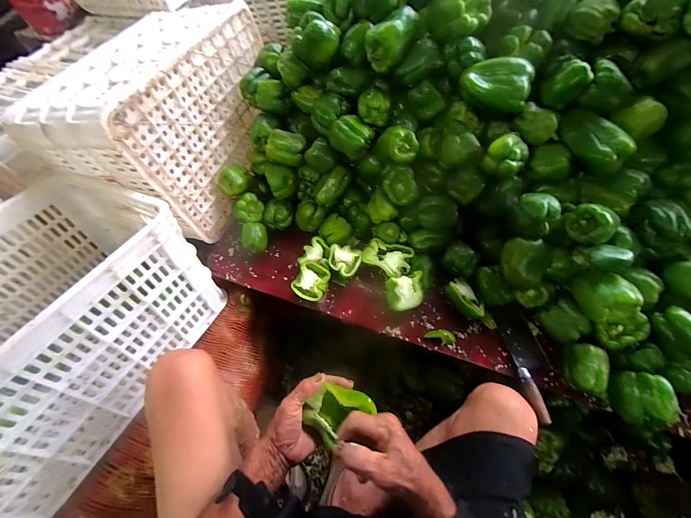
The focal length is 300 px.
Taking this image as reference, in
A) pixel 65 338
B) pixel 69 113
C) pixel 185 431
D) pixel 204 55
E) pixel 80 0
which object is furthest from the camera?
pixel 80 0

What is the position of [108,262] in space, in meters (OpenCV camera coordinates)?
(-0.341, 0.005, 0.435)

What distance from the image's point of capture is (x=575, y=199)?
593mm

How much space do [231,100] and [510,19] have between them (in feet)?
1.986

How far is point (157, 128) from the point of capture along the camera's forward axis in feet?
1.835

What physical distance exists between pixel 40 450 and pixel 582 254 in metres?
0.919

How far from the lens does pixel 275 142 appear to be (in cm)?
65.3

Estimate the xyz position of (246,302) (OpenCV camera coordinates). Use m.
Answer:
(-0.234, 0.102, 0.713)

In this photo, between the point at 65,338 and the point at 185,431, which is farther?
the point at 65,338

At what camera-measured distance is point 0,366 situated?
14.20 inches

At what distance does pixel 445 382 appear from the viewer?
2.345 feet

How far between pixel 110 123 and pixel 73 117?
0.099m

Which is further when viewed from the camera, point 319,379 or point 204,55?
point 204,55

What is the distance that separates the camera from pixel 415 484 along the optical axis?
13.42 inches

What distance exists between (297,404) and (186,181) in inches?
19.73

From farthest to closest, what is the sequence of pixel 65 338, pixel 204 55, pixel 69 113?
pixel 204 55
pixel 69 113
pixel 65 338

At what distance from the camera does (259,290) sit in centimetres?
68.3

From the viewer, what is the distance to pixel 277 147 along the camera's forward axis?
655 mm

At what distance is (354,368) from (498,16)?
0.832m

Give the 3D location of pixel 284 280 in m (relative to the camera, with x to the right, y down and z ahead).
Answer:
(-0.139, 0.048, 0.686)

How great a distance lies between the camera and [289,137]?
652mm

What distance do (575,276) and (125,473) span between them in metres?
0.893

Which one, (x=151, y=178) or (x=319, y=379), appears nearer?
(x=319, y=379)
